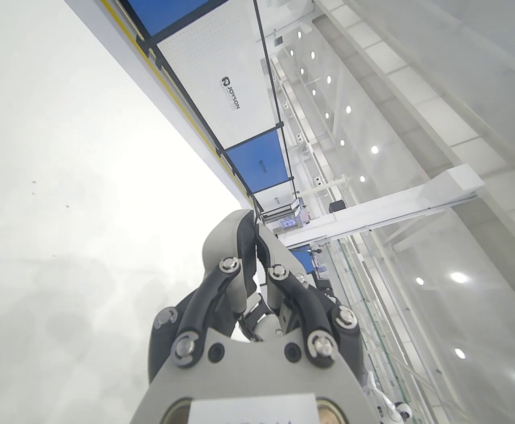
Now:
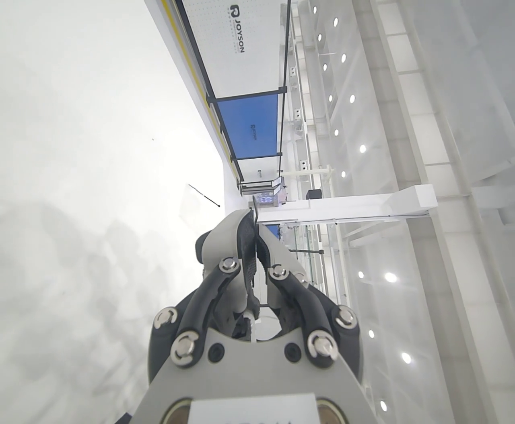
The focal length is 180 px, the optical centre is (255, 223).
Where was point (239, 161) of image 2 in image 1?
[255, 195]
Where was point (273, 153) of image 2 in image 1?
[285, 179]
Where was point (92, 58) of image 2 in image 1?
[135, 165]
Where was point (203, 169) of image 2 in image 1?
[225, 214]
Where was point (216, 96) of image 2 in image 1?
[224, 147]
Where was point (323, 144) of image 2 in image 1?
[332, 157]
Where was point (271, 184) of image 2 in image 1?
[290, 207]
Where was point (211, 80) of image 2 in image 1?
[217, 136]
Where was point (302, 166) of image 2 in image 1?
[317, 182]
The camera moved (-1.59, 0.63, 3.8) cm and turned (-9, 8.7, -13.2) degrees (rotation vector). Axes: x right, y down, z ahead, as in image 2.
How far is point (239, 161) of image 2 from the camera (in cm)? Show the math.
Same point in image 1: (255, 195)
Lens distortion: small
With the camera's turn undone = (255, 195) rotated by (9, -8.7, 13.2) degrees = (237, 162)
Disparity in x = 237 - 239 = -2 px, too small to triangulate
Depth by eye ≈ 336.5 cm
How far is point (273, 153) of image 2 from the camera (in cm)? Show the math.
Same point in image 1: (285, 179)
Lens distortion: small
With the camera's turn undone = (285, 179) rotated by (9, -8.7, 13.2) degrees = (271, 154)
Disparity in x = 271 - 273 = -2 px, too small to triangulate
Depth by eye ≈ 318.7 cm
